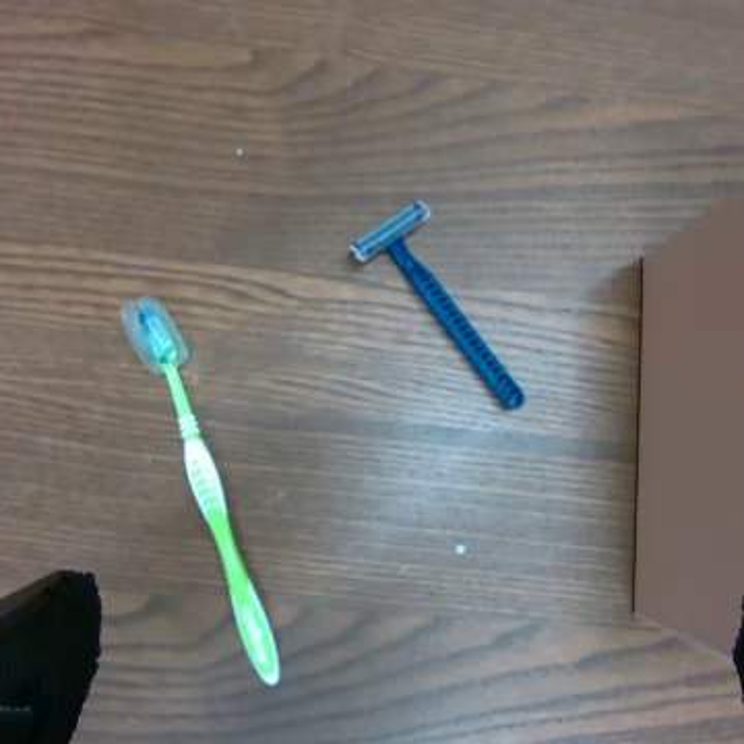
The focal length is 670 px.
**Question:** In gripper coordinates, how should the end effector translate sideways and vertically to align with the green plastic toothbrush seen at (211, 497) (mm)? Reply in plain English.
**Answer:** The alignment correction needed for the green plastic toothbrush seen at (211, 497) in the tool frame is 93 mm left and 114 mm down.

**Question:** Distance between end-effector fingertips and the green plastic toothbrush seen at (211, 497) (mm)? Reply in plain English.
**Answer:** The straight-line distance between the gripper tips and the green plastic toothbrush seen at (211, 497) is 233 mm.

